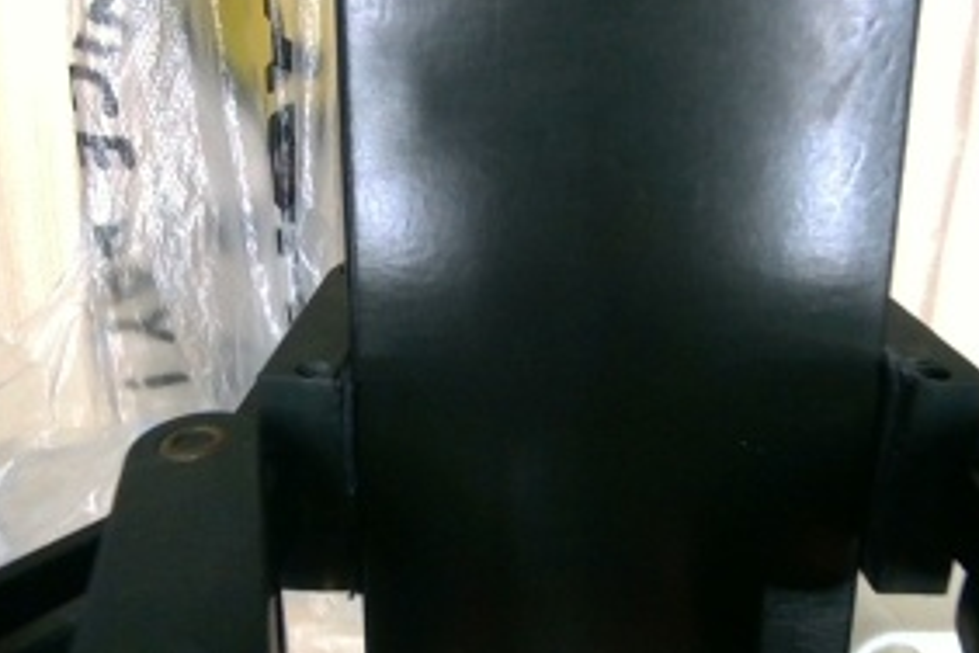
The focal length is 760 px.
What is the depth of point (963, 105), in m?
0.22
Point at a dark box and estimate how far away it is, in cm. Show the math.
Position in the image: (640, 158)
Opposite edges: (352, 260), (890, 260)
Apparent size = 890 - 352 = 538 px
Real size ~ 5.3 cm
Depth = focal length * real size / apparent size = 760 * 5.3 / 538 = 7.5 cm
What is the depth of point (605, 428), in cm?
7.7
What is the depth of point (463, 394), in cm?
7.6
